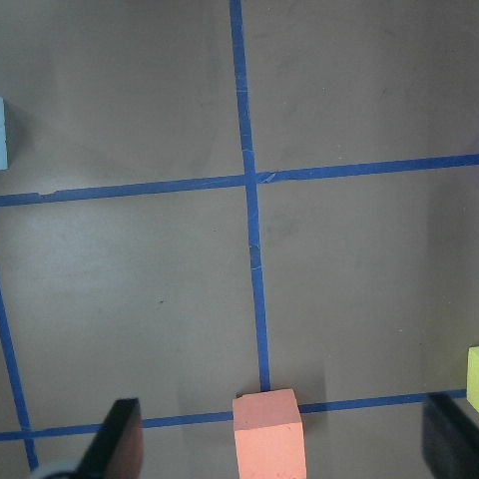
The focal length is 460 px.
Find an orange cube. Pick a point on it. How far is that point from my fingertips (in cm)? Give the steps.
Where the fingertips would meet: pixel (278, 406), depth ≈ 16.0 cm
Orange cube: pixel (268, 429), depth ≈ 41.1 cm
Ahead = object depth - fingertip depth = 41.1 - 16.0 = 25.1 cm
Right of the fingertips ≈ 1.0 cm
Down from the fingertips ≈ 11.1 cm
Straight-line distance = √(ahead² + right² + down²) = √(25.1² + 1.0² + 11.1²) = 27.5 cm
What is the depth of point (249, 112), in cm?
40.2
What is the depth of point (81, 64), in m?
0.388
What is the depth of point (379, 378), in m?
0.467
